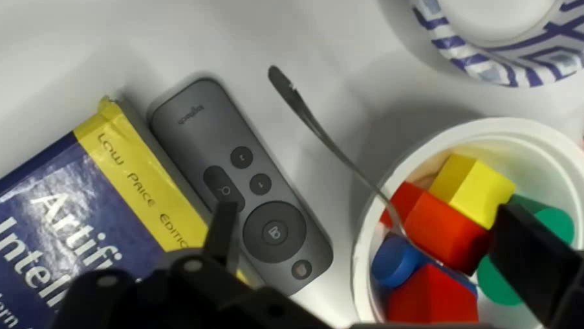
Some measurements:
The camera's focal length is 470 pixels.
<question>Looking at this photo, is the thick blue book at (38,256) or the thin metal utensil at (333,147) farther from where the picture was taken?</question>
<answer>the thin metal utensil</answer>
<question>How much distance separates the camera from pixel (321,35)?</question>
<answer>0.276 meters</answer>
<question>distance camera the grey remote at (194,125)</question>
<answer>0.265 meters</answer>
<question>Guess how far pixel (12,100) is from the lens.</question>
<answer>0.247 meters</answer>
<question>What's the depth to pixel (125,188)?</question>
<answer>0.226 meters</answer>
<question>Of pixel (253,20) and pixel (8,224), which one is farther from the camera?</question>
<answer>pixel (253,20)</answer>
